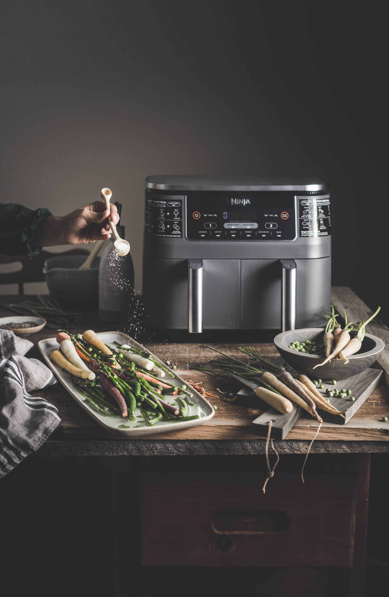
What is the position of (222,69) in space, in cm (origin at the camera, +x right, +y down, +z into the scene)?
(17, -137, 308)

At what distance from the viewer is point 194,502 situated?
3.59 feet

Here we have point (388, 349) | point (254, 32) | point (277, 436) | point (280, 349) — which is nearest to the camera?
point (277, 436)

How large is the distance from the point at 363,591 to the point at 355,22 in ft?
9.45

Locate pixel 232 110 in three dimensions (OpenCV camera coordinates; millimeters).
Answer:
(231, -1148, 3129)

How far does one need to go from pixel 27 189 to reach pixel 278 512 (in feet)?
9.21

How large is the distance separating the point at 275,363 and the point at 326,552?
1.43 feet

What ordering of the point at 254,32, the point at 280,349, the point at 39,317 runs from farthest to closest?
the point at 254,32
the point at 39,317
the point at 280,349

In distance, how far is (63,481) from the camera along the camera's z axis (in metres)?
2.13

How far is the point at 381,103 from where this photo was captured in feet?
9.80

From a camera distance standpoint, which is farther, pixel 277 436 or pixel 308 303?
pixel 308 303

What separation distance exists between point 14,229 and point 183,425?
2.78 feet

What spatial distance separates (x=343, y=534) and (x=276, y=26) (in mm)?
2810

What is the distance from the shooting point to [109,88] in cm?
317

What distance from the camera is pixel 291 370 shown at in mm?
1238

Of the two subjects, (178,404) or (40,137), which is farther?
(40,137)

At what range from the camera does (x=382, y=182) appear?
10.1 feet

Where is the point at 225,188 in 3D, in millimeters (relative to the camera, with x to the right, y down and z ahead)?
(85, -303, 1408)

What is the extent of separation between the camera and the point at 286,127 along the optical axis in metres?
3.11

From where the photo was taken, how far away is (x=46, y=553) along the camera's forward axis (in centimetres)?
171

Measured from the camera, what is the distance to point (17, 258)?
2.69 m

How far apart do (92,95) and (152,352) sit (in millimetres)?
2320

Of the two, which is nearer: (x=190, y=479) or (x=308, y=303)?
(x=190, y=479)
